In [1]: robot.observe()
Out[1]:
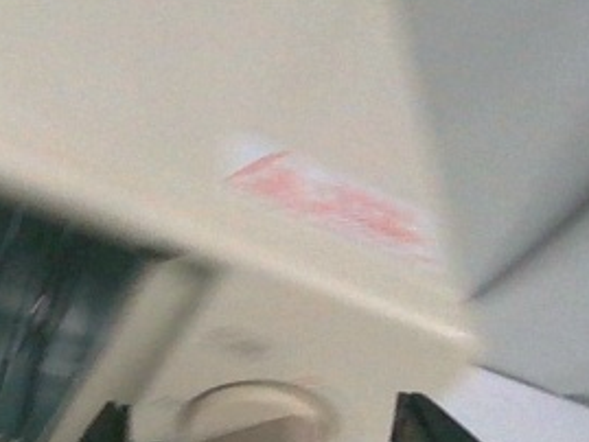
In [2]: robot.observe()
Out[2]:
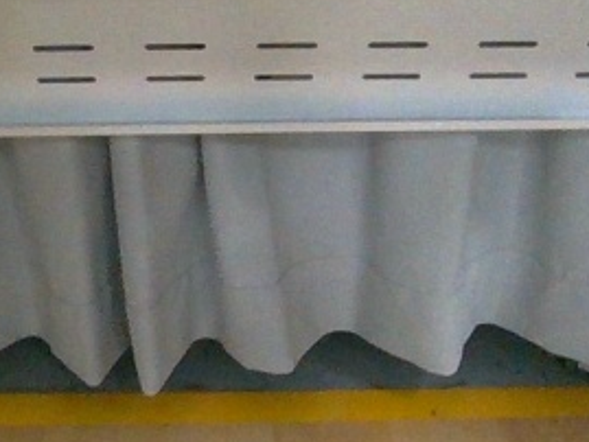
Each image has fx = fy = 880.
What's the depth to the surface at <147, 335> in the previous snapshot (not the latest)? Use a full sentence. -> The surface at <147, 335> in the previous snapshot (not the latest) sits 18.3 centimetres from the camera.
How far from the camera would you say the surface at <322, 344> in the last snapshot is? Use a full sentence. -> Seen from the camera, the surface at <322, 344> in the last snapshot lies at a depth of 98.6 centimetres.
